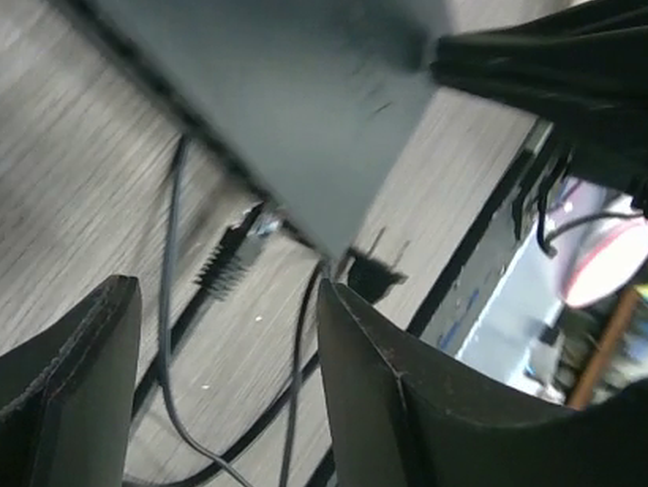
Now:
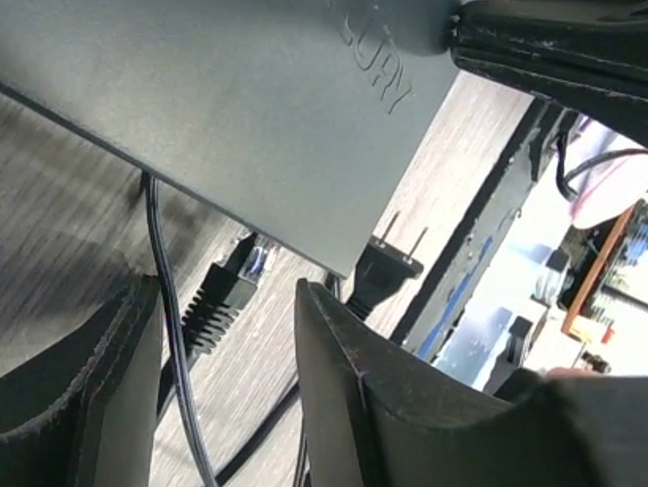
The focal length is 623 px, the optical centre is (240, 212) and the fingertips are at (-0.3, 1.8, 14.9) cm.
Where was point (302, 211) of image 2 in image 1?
[303, 181]
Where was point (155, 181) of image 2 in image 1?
[188, 149]
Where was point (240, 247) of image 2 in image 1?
[252, 214]
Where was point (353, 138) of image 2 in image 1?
[344, 128]
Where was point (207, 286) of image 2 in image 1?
[224, 243]
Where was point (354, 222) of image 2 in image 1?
[344, 201]
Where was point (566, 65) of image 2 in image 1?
[518, 77]
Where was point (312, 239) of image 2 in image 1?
[309, 211]
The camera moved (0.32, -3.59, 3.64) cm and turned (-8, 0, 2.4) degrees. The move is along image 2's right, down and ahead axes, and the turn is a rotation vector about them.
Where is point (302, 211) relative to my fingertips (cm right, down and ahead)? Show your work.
Match in image 1: (303, 181)
Lens distortion: small
With the camera's turn undone = (303, 181) rotated by (8, 0, -2.4) degrees = (301, 90)
Shift in y = 90 - 211 = -121 px
Pixels from centre = 90 - 212 = -122 px
Depth = (focal length * move down - pixels from centre * move ahead) / shift = (623 * (-3.59) - (-122) * 3.64) / (-121) = (-2236.57 - (-444.08)) / (-121) = -1792.49 / (-121) = 14.8 cm
Right of the camera = (x - centre x) * depth / focal length = (302 - 240) * 14.8 / 623 = 1.5 cm
Down from the camera = (y - centre y) * depth / focal length = (211 - 212) * 14.8 / 623 = 0.0 cm
From the fingertips = (right, down, depth) - fingertips = (1.5, 0.0, 14.8) - (-0.3, 1.8, 14.9) = (1.8, -1.8, -0.1) cm
Between the fingers? maybe
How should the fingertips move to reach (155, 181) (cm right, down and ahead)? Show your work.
Match in image 1: (188, 149)
Lens distortion: small
With the camera's turn undone = (188, 149) rotated by (8, 0, -2.4) degrees = (182, 62)
Shift in y = 62 - 181 = -119 px
Pixels from centre = 62 - 212 = -150 px
Depth = (focal length * move down - pixels from centre * move ahead) / shift = (623 * (-3.59) - (-150) * 3.64) / (-119) = (-2236.57 - (-546)) / (-119) = -1690.57 / (-119) = 14.2 cm
Right of the camera = (x - centre x) * depth / focal length = (155 - 240) * 14.2 / 623 = -1.9 cm
Down from the camera = (y - centre y) * depth / focal length = (181 - 212) * 14.2 / 623 = -0.7 cm
From the fingertips = (right, down, depth) - fingertips = (-1.9, -0.7, 14.2) - (-0.3, 1.8, 14.9) = (-1.6, -2.5, -0.7) cm
Between the fingers? no
